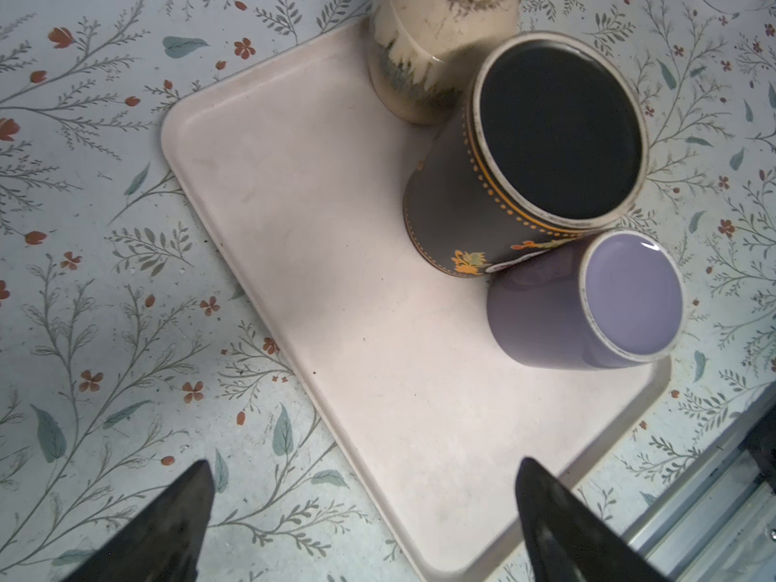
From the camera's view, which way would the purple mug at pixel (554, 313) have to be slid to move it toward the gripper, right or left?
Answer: left
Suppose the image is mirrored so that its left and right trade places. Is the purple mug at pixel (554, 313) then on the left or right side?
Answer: left
